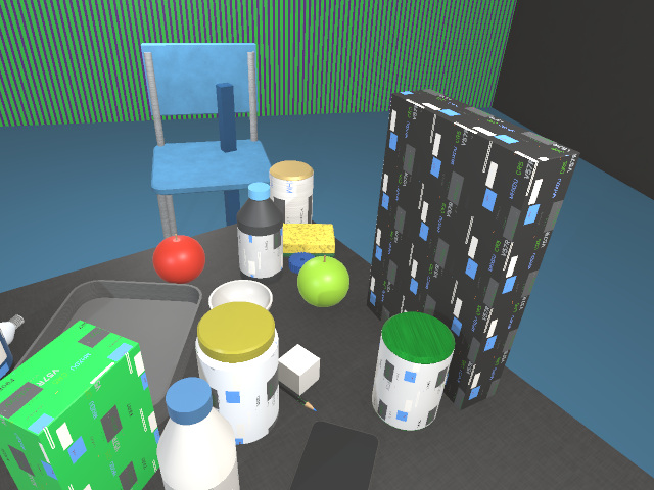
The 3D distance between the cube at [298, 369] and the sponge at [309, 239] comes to 28.4 cm.
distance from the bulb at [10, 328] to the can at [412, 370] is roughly 48.4 cm
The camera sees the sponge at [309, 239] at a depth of 78.2 cm.
